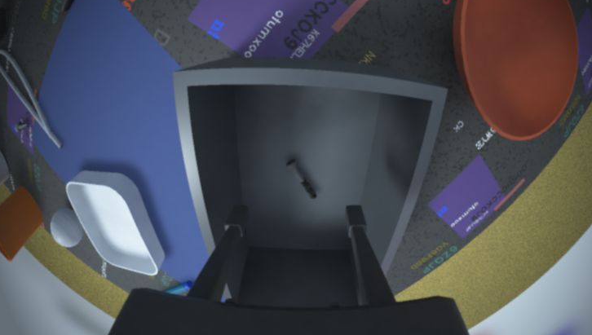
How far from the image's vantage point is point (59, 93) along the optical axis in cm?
17.5

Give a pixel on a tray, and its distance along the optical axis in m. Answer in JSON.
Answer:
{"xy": [116, 220], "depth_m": 0.254}

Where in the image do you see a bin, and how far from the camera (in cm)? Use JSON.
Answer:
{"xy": [328, 151], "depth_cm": 19.9}

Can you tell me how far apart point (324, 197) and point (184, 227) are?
0.163 m

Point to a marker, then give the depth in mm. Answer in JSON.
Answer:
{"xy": [179, 288], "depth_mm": 303}

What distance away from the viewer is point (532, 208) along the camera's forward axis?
4.534 ft

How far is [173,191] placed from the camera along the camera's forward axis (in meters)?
0.229

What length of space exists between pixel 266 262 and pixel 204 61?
198 millimetres

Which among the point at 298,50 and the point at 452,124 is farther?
the point at 452,124

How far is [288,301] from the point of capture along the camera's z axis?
19.9 cm

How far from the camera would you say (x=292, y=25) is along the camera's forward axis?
15.5cm

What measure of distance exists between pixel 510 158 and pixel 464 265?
2.164 meters

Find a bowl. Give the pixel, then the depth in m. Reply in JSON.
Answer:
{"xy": [516, 51], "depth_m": 0.139}

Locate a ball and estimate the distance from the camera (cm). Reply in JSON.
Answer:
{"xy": [66, 227], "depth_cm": 22.2}

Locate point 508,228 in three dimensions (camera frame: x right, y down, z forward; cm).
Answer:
(183.4, 52.9, 148.9)

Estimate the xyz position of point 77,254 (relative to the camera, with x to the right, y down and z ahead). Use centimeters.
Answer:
(-43.4, 16.5, 31.9)

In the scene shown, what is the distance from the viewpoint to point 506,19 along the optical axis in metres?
0.127

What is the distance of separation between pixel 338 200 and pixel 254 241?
0.342 feet

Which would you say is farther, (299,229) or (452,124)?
(299,229)

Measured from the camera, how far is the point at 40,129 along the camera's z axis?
7.68 inches

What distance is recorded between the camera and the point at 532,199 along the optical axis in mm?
1335

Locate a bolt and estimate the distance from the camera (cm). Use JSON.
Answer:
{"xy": [301, 178], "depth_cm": 20.4}

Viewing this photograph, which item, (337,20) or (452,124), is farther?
(452,124)
